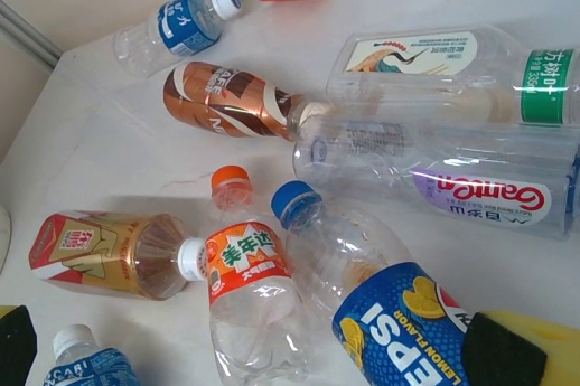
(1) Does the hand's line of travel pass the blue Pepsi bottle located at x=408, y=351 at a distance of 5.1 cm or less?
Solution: no
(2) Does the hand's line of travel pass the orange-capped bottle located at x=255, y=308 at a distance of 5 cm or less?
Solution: no
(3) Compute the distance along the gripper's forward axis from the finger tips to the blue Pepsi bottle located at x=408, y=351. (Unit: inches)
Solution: 2.5 in
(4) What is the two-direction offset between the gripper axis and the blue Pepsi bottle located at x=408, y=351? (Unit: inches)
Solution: right: 2.7 in, then down: 3.1 in
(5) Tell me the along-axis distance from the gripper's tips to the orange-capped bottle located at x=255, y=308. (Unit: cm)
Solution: 11.6 cm
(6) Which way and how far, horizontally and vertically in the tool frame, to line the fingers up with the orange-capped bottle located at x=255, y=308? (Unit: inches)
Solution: right: 0.2 in, then down: 4.2 in
